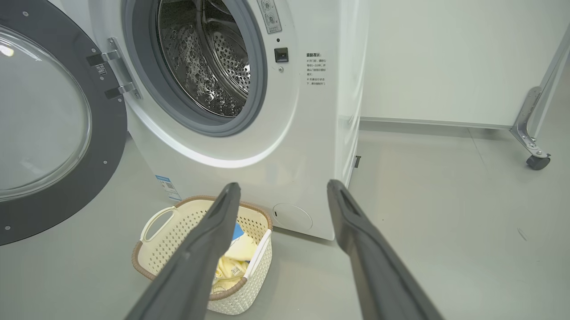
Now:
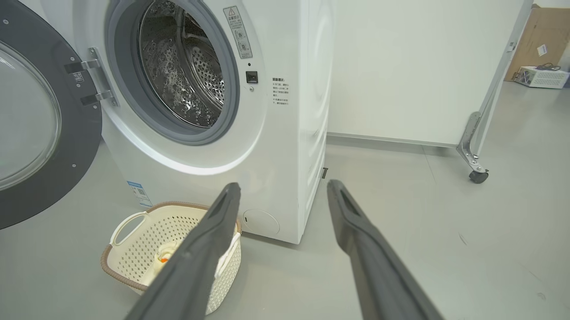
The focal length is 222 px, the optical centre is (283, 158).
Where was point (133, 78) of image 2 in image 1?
[154, 67]
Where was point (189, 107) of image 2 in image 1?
[212, 97]
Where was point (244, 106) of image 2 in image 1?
[273, 90]
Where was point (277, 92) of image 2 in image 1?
[312, 70]
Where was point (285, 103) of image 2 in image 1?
[321, 83]
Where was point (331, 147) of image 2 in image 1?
[364, 133]
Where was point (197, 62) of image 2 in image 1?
[218, 48]
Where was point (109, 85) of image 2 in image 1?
[131, 76]
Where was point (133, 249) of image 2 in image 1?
[164, 244]
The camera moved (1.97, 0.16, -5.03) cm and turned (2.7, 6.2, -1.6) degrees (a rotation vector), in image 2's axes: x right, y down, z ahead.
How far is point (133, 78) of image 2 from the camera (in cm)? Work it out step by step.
In image 1: (154, 67)
Lens distortion: small
Without the rotation = (154, 67) rotated by (-2.7, -6.2, 1.6) degrees = (125, 69)
Parallax in y = 69 - 78 = -9 px, too small to triangulate
Estimated depth ≈ 53.2 cm
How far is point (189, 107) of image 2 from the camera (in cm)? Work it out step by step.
In image 1: (212, 97)
Lens distortion: small
Without the rotation = (212, 97) rotated by (-2.7, -6.2, 1.6) degrees = (187, 104)
Parallax in y = 104 - 107 = -3 px, too small to triangulate
Estimated depth ≈ 65.3 cm
